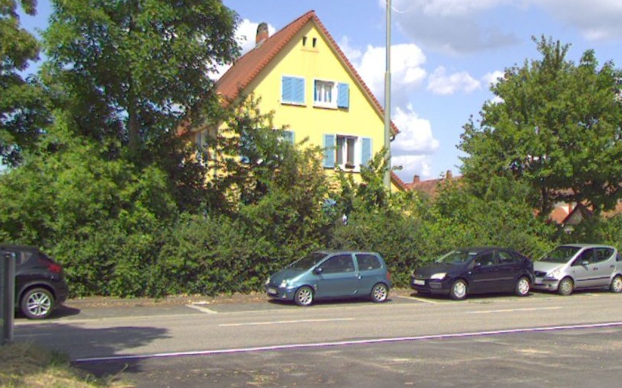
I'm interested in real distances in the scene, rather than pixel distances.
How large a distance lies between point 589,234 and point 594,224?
46cm

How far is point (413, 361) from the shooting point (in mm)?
8486

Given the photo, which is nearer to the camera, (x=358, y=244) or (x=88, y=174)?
(x=88, y=174)

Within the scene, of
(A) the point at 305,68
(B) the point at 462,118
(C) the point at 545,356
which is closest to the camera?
(C) the point at 545,356

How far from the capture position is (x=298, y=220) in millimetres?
21780

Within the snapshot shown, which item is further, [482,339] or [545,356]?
[482,339]

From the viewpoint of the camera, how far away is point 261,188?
77.1ft

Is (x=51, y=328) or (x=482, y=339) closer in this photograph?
(x=482, y=339)

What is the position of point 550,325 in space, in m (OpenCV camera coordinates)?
(3.95, 2.09, 12.04)

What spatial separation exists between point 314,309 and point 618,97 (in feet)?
59.9

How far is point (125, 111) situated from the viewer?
808 inches

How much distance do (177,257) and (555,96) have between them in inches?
595

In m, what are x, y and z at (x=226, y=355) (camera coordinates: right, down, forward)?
(-1.06, 1.95, 9.24)

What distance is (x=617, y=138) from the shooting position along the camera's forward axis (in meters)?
26.4

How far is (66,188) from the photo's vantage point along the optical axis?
62.1 ft

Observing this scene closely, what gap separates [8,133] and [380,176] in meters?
12.5

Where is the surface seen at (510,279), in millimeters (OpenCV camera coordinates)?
(6214, 2562, 22838)

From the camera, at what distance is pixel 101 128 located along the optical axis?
2249 centimetres

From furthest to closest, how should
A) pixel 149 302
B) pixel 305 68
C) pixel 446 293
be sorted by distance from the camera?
pixel 305 68 > pixel 446 293 > pixel 149 302

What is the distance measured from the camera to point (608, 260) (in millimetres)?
24912

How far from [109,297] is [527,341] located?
39.5 feet

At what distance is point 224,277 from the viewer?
20.6 m

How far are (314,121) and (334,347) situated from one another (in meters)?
23.5
